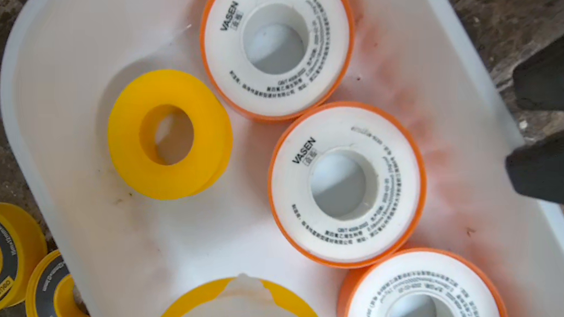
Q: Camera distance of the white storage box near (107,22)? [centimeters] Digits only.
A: 16.7
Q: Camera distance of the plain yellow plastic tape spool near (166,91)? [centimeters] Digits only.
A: 17.3
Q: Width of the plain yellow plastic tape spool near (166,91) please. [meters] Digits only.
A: 0.057
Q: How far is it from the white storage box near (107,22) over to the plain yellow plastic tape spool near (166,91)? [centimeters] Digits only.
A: 3.8
